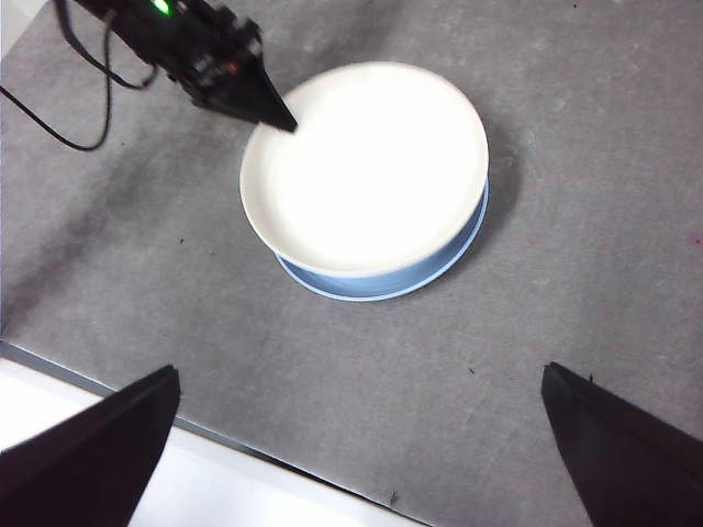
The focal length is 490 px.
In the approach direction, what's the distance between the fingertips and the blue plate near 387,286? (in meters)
0.26 m.

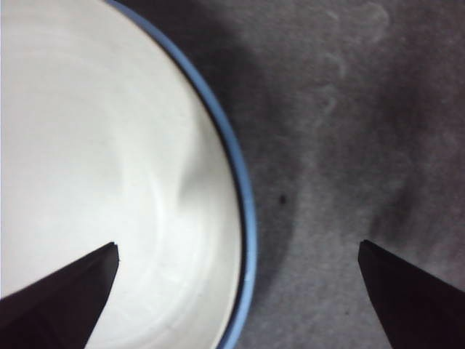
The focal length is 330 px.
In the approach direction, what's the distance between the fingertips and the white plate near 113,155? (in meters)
0.05 m.

